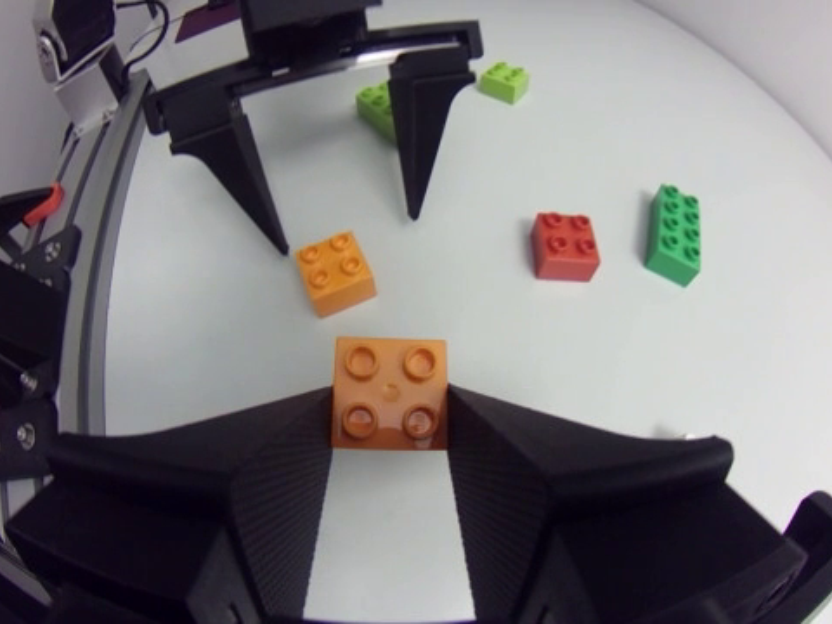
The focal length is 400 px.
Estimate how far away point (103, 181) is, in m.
0.235
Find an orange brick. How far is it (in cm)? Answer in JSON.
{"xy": [389, 371], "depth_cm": 10.9}
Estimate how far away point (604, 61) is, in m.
0.341
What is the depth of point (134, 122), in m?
0.297
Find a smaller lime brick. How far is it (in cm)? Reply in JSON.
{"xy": [505, 80], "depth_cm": 27.6}
